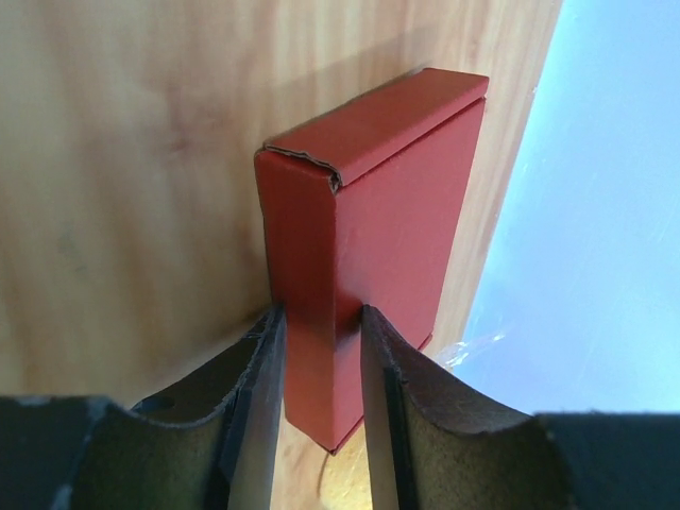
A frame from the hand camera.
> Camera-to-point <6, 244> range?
3.0 in
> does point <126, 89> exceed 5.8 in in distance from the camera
no
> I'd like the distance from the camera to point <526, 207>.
15.1 in
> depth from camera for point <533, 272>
16.1 in
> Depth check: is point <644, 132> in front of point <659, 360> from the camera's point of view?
yes
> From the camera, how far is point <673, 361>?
14.6 in
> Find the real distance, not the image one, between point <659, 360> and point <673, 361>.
0.4 in
